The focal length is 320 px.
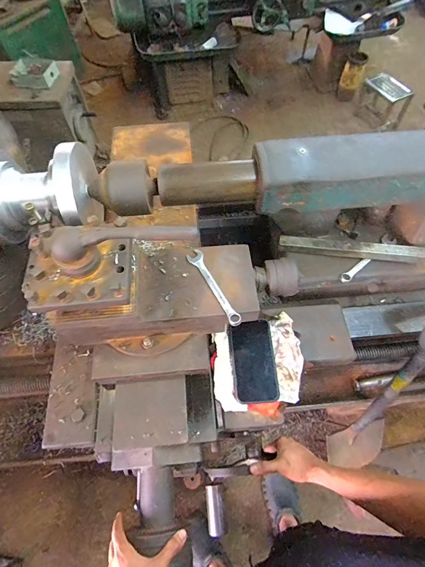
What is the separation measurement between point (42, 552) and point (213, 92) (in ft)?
8.823

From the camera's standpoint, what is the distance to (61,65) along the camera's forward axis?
65.60 inches

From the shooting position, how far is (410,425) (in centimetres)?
137.7

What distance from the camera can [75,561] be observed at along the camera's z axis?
115.8 centimetres

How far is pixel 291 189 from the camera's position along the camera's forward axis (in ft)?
1.848

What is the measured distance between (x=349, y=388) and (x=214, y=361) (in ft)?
2.257

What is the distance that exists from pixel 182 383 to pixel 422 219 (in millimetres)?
562

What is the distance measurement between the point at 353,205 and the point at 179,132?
0.512 m

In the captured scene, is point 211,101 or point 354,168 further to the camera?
point 211,101

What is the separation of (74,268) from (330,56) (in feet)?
8.038

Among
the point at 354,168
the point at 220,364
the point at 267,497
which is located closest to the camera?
the point at 354,168

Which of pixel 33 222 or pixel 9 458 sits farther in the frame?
pixel 9 458

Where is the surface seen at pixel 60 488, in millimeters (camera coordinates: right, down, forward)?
(-586, 792, 1236)

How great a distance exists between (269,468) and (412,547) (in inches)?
10.92

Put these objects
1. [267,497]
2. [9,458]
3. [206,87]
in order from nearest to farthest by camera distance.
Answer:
[9,458], [267,497], [206,87]

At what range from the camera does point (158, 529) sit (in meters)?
0.492

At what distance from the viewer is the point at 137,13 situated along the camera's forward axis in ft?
5.898

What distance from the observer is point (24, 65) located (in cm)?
161.1

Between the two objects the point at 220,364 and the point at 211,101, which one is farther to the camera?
the point at 211,101

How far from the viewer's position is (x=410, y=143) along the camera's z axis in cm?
56.0

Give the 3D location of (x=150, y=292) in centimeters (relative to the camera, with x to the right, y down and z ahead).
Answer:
(-10.8, 1.6, 55.7)

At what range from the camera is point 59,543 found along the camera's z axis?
46.26 inches

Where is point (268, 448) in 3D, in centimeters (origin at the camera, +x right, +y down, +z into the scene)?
(11.9, 35.3, 68.5)
